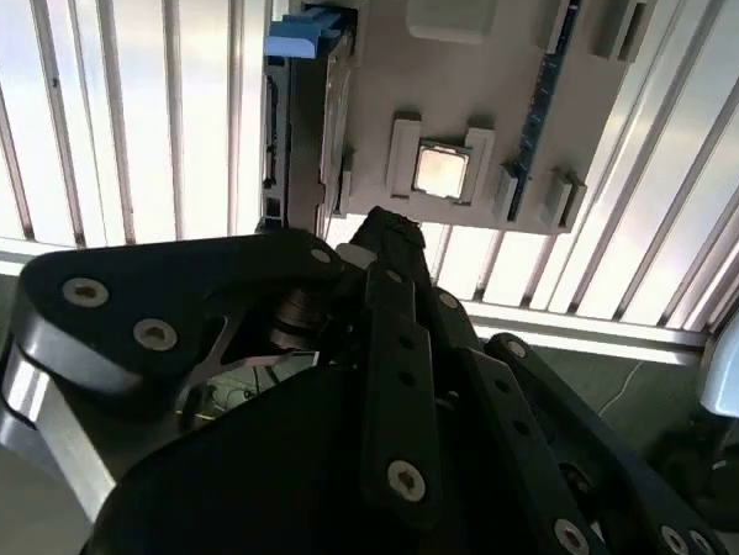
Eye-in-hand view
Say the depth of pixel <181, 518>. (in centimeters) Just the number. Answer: 5.4
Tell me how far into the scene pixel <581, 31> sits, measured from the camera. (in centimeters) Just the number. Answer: 28.6
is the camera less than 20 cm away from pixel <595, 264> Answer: no
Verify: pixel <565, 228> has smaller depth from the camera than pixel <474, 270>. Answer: yes
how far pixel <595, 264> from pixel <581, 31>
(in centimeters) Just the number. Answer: 17.5
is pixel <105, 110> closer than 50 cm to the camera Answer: yes
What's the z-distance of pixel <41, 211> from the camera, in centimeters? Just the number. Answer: 36.4
